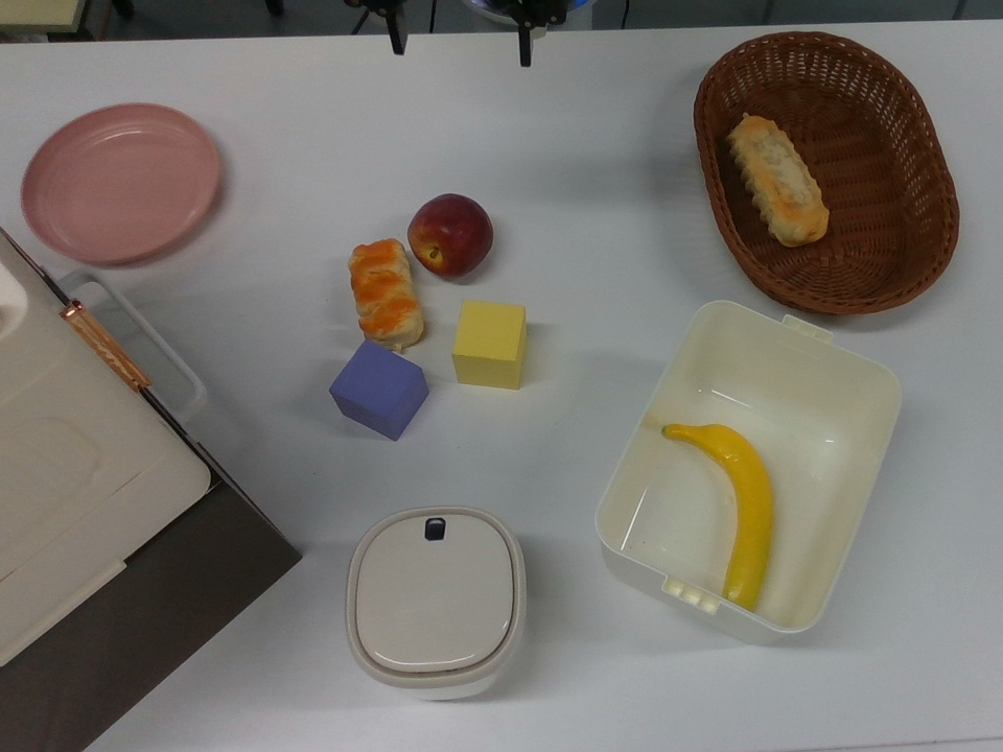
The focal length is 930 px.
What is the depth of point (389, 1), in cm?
63.3
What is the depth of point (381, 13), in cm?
64.2
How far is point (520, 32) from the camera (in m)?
0.648
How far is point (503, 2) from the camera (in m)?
0.617
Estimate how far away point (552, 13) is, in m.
0.627
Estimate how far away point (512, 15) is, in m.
0.632
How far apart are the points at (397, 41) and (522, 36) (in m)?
0.092
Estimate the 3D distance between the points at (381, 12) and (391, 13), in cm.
1.0
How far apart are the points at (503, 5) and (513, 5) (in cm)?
0.7
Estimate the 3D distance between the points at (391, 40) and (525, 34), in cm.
9.8
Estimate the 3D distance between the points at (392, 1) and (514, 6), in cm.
8.4
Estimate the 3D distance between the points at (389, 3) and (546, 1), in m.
0.109
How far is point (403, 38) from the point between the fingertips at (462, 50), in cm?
4.3
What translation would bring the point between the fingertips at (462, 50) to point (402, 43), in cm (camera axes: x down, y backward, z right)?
-0.4, 0.3, -4.3
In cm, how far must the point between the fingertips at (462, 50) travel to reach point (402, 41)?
4.3
